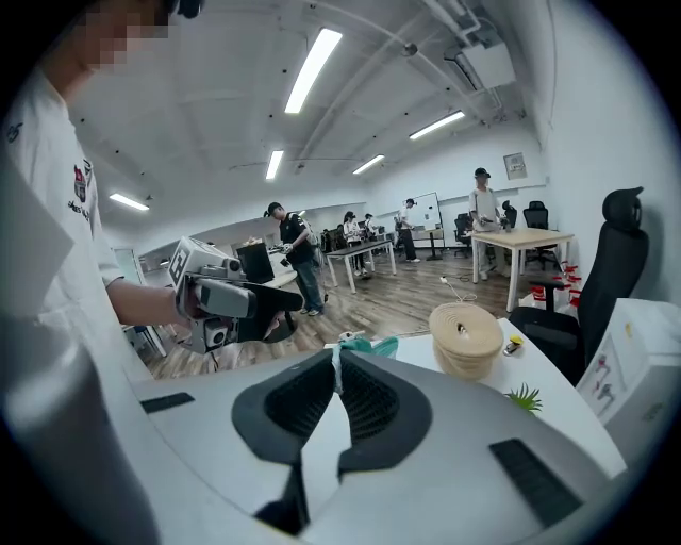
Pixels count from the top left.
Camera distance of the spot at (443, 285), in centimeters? ~234.6 centimeters
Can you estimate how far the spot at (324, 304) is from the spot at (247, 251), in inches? ~60.7 inches
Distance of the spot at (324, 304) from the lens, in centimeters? ~275.4 centimeters
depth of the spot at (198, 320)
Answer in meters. ~0.169 meters
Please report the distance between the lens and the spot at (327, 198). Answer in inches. ~213.7 inches
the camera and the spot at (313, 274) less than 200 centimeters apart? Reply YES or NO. NO
